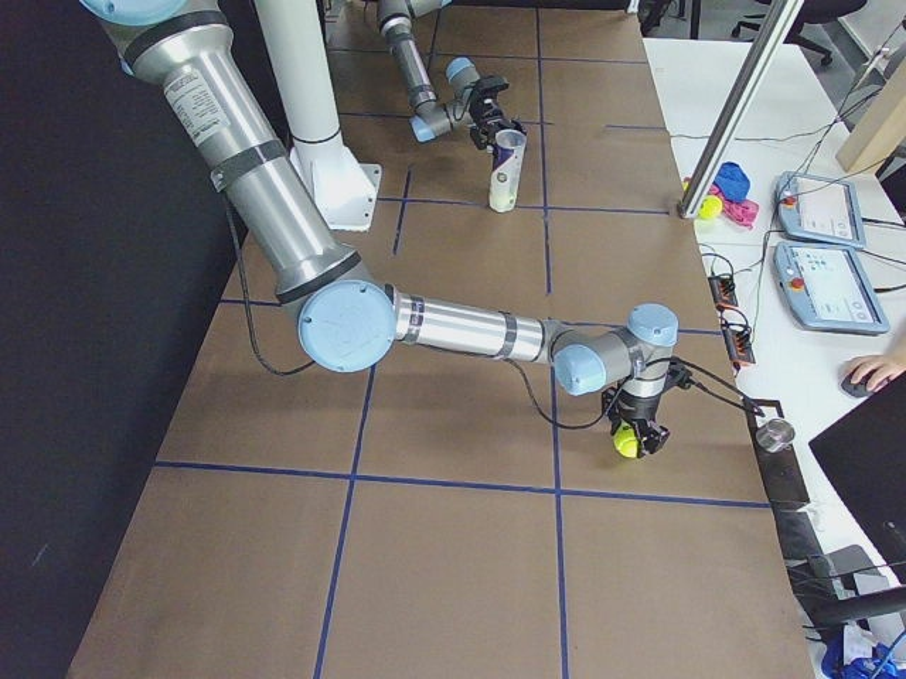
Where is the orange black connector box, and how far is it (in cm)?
(722, 286), 138.3 cm
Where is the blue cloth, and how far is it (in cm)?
(731, 178), 168.3 cm
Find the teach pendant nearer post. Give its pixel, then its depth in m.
(827, 211), 1.846 m
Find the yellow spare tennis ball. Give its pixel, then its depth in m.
(712, 208), 1.548 m
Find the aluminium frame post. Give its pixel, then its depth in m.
(772, 31), 1.030 m
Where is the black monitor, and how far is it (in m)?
(867, 453), 0.877 m
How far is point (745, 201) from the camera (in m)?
1.615
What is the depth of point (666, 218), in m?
1.444
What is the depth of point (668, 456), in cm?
104.7
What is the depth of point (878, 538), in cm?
90.5
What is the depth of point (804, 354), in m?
1.311
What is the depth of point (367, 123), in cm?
169.9
